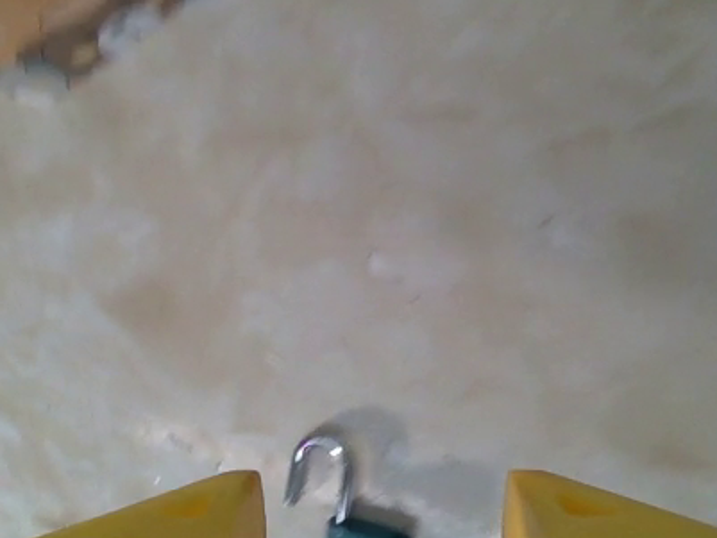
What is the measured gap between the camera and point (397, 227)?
20.4cm

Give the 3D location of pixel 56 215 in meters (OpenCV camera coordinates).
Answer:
(-0.100, -0.018, 0.234)

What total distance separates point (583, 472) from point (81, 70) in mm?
194

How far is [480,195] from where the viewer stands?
19.7 centimetres

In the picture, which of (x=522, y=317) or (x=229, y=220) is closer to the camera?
(x=522, y=317)

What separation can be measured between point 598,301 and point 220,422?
0.119 meters

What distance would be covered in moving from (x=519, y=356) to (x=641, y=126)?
71mm

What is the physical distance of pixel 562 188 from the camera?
191 mm

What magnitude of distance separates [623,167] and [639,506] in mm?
127

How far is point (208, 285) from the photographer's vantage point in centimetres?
22.1

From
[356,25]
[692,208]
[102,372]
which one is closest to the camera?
[692,208]

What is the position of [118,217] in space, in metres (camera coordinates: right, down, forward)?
(-0.077, -0.017, 0.228)

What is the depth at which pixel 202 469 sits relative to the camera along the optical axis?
22.4 cm

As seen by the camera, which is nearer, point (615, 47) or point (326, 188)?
point (615, 47)

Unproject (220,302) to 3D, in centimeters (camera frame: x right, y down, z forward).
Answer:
(-4.2, 1.0, 22.0)

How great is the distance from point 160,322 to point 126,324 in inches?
0.48

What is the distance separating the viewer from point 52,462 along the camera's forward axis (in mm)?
239

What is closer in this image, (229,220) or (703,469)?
(703,469)

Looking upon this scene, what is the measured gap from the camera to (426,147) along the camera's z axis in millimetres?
200

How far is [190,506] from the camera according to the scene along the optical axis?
82 millimetres

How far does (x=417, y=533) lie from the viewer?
0.679 ft

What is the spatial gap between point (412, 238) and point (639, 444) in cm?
8.4

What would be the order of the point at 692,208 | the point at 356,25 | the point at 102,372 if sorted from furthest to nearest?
the point at 102,372 > the point at 356,25 > the point at 692,208
